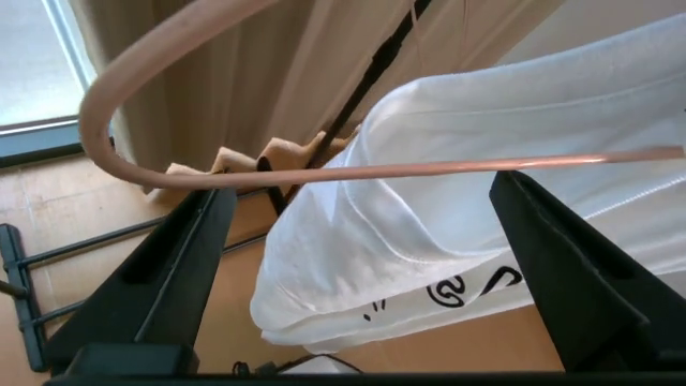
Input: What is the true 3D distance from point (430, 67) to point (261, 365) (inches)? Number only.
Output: 43.3
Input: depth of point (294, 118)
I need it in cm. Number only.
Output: 116.6
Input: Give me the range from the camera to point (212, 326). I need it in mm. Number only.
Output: 1044
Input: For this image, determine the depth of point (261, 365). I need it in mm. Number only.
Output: 1036
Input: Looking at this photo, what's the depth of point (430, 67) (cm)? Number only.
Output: 120.1
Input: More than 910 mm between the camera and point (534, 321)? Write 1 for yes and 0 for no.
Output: 1
